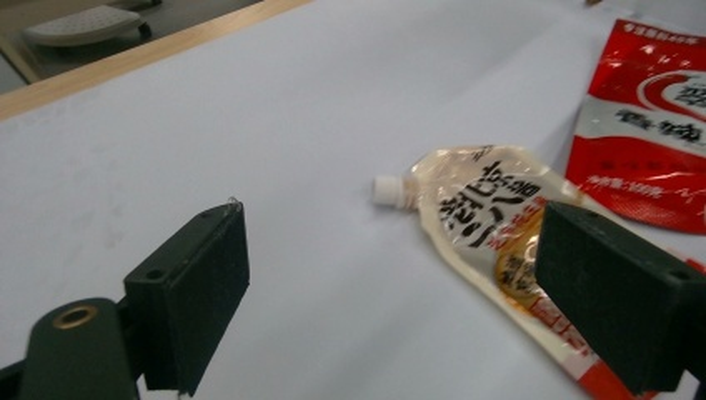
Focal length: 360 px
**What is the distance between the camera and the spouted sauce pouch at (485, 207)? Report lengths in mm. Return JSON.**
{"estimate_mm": 216}

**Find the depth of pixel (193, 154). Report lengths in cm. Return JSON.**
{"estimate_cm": 26.5}

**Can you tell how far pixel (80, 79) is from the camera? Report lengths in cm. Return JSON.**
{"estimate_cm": 36.6}

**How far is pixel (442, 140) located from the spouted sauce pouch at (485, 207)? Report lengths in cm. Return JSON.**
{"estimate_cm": 7.0}

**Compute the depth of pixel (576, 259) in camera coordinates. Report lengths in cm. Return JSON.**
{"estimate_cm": 8.4}

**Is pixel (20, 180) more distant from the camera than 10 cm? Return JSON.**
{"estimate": true}

